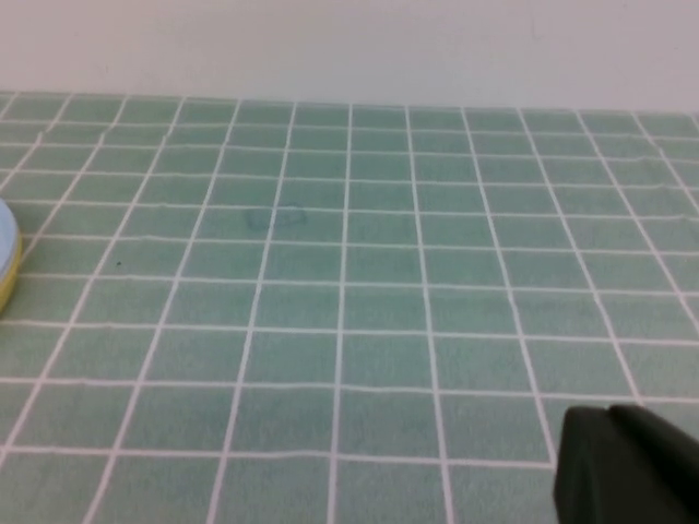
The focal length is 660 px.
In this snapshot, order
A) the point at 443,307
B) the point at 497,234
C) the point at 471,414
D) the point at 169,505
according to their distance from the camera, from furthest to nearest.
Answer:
the point at 497,234
the point at 443,307
the point at 471,414
the point at 169,505

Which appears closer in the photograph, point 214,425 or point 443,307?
point 214,425

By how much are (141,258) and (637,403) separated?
0.932 ft

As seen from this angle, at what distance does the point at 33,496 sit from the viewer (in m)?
0.28

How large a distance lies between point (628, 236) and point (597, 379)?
5.46 inches

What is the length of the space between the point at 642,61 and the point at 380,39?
0.22 m

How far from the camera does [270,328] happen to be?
35.5cm

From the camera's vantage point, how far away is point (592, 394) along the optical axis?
0.33 m

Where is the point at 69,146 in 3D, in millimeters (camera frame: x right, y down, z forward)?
(-208, -95, 509)

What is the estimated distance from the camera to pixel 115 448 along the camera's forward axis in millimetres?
294

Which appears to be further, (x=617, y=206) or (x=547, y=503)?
(x=617, y=206)

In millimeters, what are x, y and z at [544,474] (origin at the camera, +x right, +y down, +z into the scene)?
(89, 89, 290)

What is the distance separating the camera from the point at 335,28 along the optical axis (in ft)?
1.83

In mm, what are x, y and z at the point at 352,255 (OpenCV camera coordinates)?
(7, -9, 409)

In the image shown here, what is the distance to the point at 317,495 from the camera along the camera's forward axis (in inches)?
10.97

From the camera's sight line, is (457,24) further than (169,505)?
Yes

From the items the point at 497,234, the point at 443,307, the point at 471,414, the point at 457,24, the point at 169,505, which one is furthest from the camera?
the point at 457,24

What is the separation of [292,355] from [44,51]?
16.08 inches

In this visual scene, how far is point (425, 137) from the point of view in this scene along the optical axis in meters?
0.54

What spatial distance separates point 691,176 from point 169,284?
1.269ft

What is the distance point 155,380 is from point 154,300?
0.06m

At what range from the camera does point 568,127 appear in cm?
55.7

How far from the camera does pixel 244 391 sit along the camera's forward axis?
0.32 m
